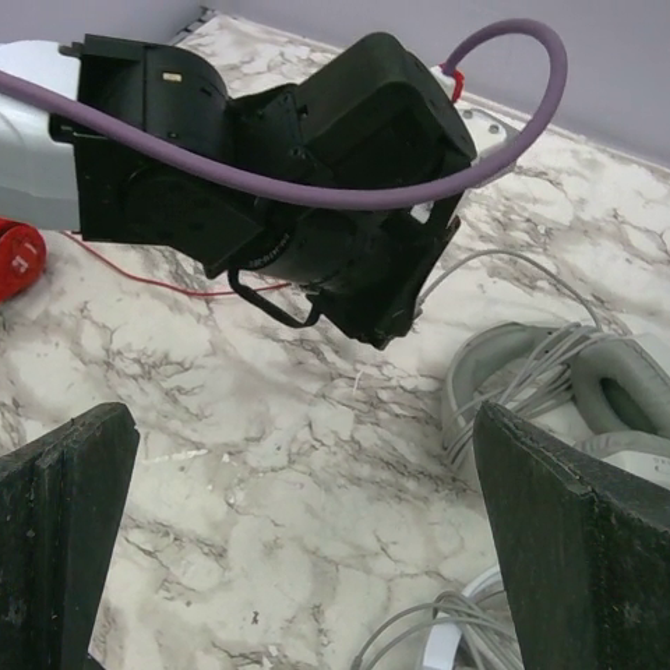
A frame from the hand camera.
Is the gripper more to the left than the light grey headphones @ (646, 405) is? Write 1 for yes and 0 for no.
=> 1
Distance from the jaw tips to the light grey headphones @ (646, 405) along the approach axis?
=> 0.160 metres more.
